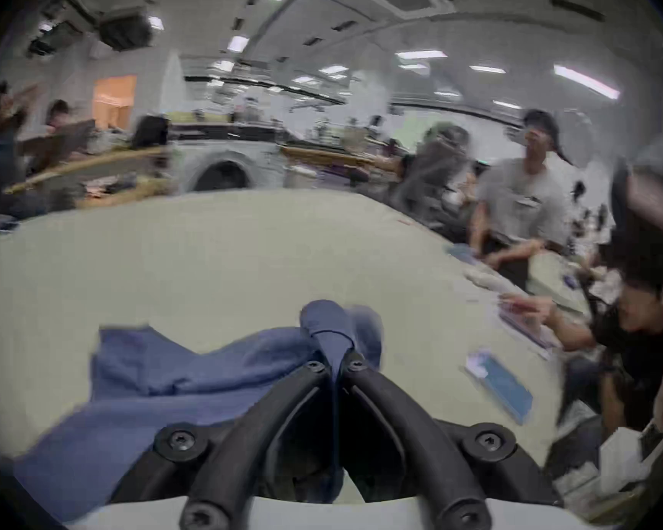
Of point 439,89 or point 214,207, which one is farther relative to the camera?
point 439,89

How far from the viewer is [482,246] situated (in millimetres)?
893

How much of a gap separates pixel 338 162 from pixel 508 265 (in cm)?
118.4

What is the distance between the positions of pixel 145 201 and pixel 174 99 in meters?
6.941

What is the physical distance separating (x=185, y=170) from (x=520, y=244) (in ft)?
5.401

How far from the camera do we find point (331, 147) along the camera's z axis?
1.305m

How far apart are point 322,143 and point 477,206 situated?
1021mm

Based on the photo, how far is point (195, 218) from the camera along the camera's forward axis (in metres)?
0.527

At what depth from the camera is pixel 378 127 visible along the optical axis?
11.882ft

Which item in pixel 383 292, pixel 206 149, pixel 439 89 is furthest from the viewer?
pixel 439 89

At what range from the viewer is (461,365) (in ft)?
0.898

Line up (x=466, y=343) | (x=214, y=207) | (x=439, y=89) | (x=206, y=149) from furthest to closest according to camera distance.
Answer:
(x=439, y=89), (x=206, y=149), (x=214, y=207), (x=466, y=343)

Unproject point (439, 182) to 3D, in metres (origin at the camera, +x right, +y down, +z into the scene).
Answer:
(0.725, -0.548, 1.278)

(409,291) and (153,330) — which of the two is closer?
(153,330)

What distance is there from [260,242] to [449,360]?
1.453 feet

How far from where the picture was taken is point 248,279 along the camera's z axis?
1.178ft

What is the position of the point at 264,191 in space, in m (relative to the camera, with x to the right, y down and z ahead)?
(-0.286, -0.311, 0.866)

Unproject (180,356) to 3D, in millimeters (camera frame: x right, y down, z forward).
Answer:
(-161, 99, 184)

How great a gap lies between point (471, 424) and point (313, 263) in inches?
15.39

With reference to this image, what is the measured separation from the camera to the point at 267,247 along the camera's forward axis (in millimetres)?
466

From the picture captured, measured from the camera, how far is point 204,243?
1.403 ft

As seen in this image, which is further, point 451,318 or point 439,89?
point 439,89

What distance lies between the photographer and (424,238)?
73.0cm
